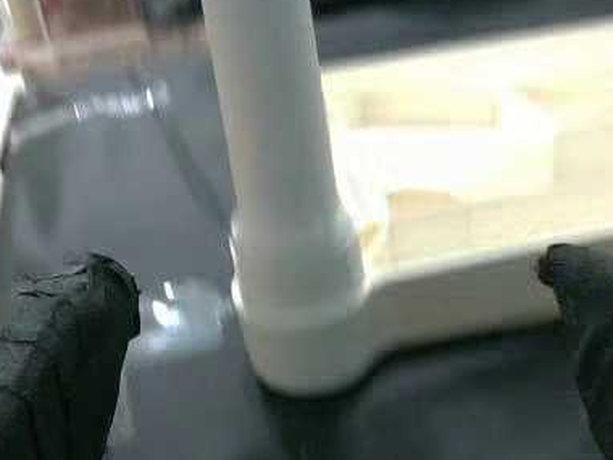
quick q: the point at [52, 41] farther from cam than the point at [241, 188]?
yes
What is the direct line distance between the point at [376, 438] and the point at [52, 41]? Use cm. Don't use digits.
one hundred twelve centimetres
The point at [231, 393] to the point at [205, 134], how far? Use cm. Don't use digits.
thirty-three centimetres
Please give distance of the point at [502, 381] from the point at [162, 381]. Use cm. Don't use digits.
thirteen centimetres
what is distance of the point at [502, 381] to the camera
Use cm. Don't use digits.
twenty-three centimetres
